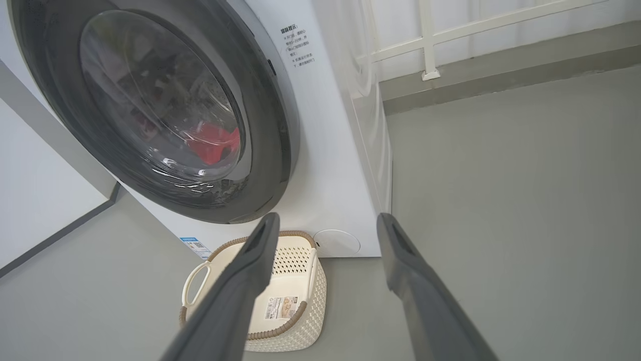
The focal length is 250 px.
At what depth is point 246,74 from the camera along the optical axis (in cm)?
27.5

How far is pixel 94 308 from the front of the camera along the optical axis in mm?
763

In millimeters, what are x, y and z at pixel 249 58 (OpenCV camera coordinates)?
(-75, -130, 262)

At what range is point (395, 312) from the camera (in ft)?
1.434

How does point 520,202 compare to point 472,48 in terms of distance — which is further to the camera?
point 472,48

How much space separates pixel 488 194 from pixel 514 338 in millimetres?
299

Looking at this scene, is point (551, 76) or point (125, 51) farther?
point (551, 76)

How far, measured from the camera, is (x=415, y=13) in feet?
2.696

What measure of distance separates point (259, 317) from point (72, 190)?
1422mm

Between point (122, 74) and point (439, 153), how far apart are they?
756 mm

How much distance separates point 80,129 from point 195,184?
224mm

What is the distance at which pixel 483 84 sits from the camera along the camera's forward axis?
824 millimetres

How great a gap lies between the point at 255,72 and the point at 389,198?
405 mm

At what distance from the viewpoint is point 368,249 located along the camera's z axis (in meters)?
0.509

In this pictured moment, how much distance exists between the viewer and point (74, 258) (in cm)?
109.6

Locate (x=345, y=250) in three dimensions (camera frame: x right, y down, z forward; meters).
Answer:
(0.057, 0.154, 0.533)

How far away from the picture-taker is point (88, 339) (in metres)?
0.666

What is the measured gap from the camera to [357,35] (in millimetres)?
408

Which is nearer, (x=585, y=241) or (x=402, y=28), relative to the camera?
(x=585, y=241)

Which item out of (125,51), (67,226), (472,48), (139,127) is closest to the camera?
(125,51)

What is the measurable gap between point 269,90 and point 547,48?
105.6 cm

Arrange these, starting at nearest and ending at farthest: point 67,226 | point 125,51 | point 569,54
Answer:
point 125,51 → point 569,54 → point 67,226

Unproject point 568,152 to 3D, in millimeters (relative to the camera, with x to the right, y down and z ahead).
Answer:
(579, -63, 547)
